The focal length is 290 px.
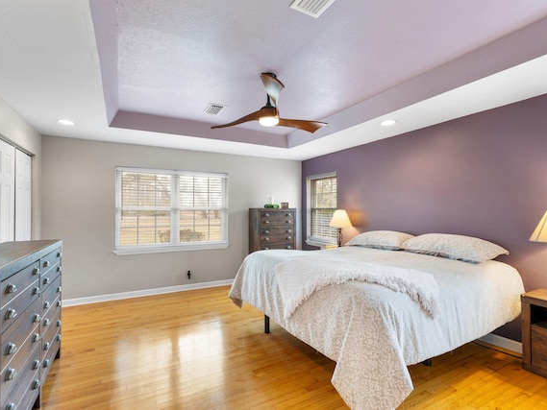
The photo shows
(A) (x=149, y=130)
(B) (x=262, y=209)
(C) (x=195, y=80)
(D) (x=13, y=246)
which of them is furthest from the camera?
(B) (x=262, y=209)

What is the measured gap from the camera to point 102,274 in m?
4.13

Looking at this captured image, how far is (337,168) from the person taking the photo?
16.2 ft

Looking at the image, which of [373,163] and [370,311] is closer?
[370,311]

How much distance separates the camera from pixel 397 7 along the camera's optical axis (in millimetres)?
1742

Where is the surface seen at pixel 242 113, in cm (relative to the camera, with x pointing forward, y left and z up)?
(358, 38, 113)

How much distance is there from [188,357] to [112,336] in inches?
40.1

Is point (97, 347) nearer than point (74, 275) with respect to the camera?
Yes

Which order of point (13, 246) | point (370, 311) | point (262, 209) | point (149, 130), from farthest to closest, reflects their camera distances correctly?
point (262, 209) > point (149, 130) > point (13, 246) > point (370, 311)

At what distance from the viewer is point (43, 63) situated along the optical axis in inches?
78.9

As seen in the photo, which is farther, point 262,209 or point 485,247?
point 262,209

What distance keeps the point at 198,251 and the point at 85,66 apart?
3.28 m

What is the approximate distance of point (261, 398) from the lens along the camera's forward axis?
1991mm

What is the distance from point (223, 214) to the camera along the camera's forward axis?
5.12 meters

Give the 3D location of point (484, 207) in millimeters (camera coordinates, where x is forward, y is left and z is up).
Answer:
(2997, -2177, -30)

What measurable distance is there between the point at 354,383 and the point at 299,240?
4165mm

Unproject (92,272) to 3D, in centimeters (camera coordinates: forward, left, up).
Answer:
(408, 256, -95)

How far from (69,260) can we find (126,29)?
3341 millimetres

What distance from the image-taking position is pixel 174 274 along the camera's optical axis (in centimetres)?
461

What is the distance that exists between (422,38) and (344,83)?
2.67ft

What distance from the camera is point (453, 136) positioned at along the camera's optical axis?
3.28 metres

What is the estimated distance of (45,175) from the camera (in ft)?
12.6

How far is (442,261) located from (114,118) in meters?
3.90
